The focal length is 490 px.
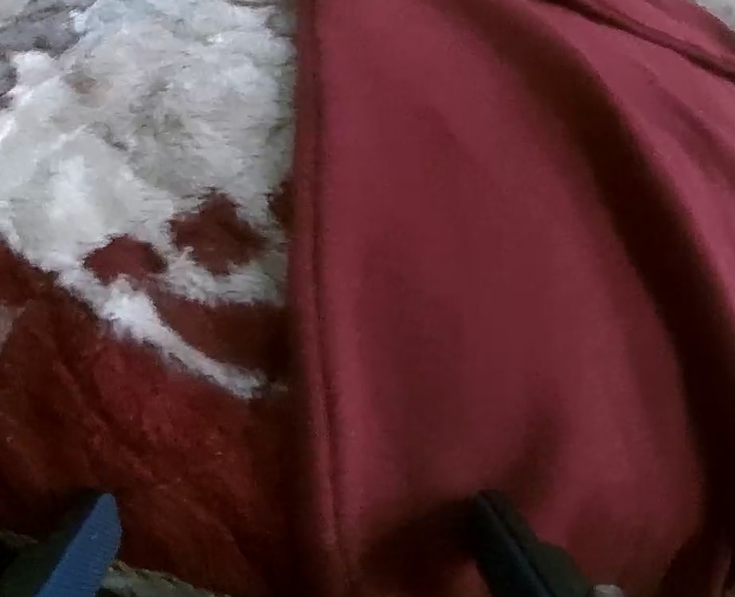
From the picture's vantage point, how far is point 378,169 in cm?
13.1

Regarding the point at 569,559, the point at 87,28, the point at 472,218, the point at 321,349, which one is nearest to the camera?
the point at 569,559

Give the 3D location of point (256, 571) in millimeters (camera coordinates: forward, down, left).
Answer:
(99, 63, 25)

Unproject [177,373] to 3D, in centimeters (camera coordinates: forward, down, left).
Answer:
(10.7, 1.7, 4.4)

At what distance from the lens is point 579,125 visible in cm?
15.2

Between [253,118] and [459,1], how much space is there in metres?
0.107

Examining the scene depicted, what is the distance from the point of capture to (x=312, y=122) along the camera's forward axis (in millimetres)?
134

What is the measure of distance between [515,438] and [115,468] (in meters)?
0.095

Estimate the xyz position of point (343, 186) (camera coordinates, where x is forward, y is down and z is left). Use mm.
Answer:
(126, -29, 6)

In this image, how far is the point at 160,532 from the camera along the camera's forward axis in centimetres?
9.7

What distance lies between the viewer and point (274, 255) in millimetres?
126

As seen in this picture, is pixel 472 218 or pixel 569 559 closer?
pixel 569 559

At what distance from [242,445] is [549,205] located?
4.28 inches

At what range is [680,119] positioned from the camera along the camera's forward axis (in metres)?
0.184

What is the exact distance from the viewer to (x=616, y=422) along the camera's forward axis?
0.116 meters

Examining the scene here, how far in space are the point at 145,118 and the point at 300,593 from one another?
147 mm

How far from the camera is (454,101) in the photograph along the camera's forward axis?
0.489 ft

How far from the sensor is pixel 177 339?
110mm

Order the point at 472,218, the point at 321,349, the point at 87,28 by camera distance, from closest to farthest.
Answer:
1. the point at 321,349
2. the point at 472,218
3. the point at 87,28

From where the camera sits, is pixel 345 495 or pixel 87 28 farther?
pixel 87 28

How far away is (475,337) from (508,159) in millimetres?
60

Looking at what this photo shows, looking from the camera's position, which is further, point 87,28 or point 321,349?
point 87,28
